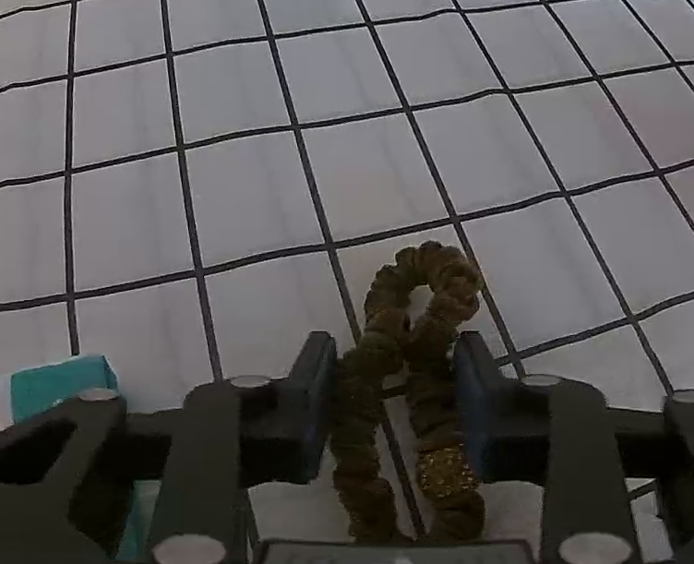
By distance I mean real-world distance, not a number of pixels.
As the crow flies, pixel (215, 438) to pixel (84, 259) is 12.6 centimeters.
The distance from the camera to pixel (227, 366) minus the distance to pixel (279, 435) comes out to 8.2 centimeters.
By my estimate, pixel (215, 438) is 8.6 centimeters from the camera.
